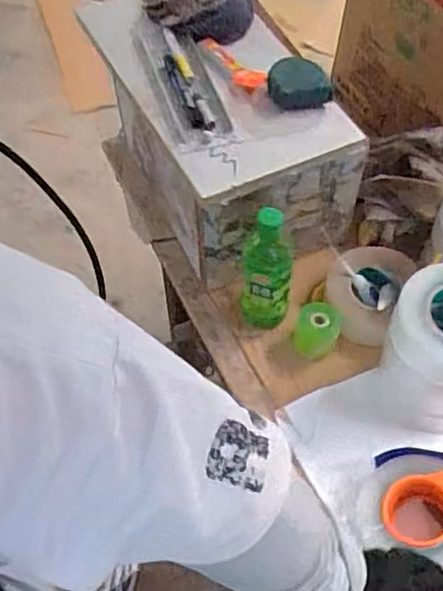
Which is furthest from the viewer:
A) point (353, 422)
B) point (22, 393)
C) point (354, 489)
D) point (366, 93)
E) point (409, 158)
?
point (366, 93)

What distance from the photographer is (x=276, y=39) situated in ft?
2.821

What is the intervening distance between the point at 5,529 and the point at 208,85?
2.295ft

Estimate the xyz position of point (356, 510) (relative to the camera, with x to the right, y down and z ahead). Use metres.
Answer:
(0.159, 0.253, 0.704)

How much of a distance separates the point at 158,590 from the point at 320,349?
0.649 metres

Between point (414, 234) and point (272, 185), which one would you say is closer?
point (272, 185)

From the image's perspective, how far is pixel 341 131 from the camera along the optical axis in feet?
2.463

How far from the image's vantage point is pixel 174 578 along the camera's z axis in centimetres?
116.8

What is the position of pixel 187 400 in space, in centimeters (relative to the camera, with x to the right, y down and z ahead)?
(-1.6, 5.0, 29.9)

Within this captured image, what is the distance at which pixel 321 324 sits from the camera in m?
0.816

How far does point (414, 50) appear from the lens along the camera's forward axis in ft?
3.163

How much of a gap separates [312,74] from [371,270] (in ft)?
0.920

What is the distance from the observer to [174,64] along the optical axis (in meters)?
0.851

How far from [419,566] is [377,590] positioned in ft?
0.146

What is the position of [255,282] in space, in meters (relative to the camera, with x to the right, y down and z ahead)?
(0.045, -0.016, 0.796)

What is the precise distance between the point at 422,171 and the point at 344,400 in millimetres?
357

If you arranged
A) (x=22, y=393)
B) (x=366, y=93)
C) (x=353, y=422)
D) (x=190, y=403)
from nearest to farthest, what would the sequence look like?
(x=22, y=393) < (x=190, y=403) < (x=353, y=422) < (x=366, y=93)

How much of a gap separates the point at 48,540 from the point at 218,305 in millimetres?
658

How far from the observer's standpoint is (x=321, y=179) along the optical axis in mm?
819

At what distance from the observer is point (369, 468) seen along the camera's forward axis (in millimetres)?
728

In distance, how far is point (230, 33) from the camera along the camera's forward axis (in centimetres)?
85.8

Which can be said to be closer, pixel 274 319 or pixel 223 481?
pixel 223 481

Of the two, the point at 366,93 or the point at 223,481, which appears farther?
the point at 366,93
